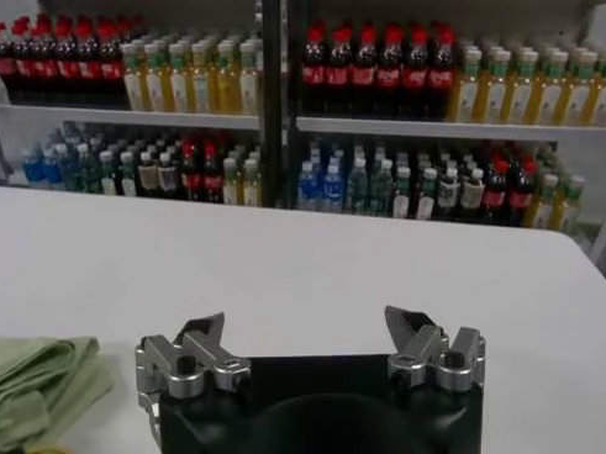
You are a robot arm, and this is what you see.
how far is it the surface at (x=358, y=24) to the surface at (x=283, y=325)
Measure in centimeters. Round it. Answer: ~125 cm
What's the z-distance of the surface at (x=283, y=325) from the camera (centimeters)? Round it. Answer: ~37 cm
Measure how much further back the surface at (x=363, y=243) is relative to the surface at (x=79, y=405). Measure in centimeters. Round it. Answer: ~19 cm
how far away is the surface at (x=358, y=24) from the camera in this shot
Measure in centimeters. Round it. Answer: ~135 cm
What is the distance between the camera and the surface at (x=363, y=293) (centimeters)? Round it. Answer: ~41 cm
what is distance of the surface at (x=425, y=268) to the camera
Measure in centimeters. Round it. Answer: ~45 cm
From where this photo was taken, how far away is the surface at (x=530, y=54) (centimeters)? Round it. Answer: ~109 cm
